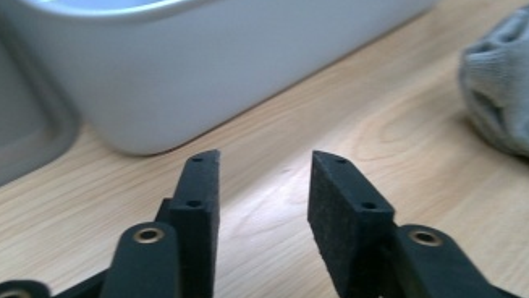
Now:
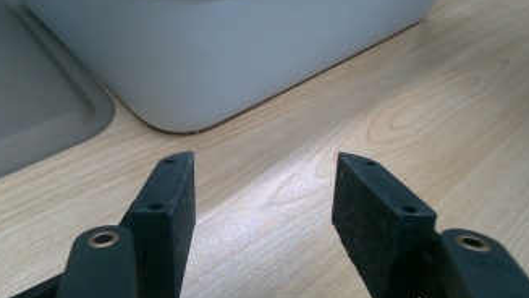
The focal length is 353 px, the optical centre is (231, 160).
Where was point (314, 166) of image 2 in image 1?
[290, 190]
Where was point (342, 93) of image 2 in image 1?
[330, 100]
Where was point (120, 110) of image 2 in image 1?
[86, 129]
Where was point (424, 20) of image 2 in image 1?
[435, 7]
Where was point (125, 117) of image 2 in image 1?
[90, 136]
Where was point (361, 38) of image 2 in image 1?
[355, 35]
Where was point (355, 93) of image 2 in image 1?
[345, 99]
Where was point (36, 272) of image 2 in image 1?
out of view
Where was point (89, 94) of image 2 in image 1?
[55, 111]
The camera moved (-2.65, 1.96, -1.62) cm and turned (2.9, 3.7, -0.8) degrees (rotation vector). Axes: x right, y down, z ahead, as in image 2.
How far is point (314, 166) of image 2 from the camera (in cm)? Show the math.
In image 1: (290, 190)
Lens distortion: small
Without the rotation = (290, 190) rotated by (-2.9, -3.7, 0.8) degrees = (267, 208)
Disparity in x = 267 - 314 = -47 px
Pixels from centre = 267 - 231 = 36 px
Depth = (focal length * move right - pixels from centre * move ahead) / disparity = (353 * (-2.65) - 36 * (-1.62)) / (-47) = (-935.45 - (-58.32)) / (-47) = -877.13 / (-47) = 18.7 cm
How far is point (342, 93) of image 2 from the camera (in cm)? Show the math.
In image 1: (330, 100)
Lens distortion: small
Without the rotation = (330, 100) rotated by (-2.9, -3.7, 0.8) degrees = (306, 120)
Disparity in x = 306 - 342 = -36 px
Pixels from centre = 306 - 231 = 75 px
Depth = (focal length * move right - pixels from centre * move ahead) / disparity = (353 * (-2.65) - 75 * (-1.62)) / (-36) = (-935.45 - (-121.5)) / (-36) = -813.95 / (-36) = 22.6 cm
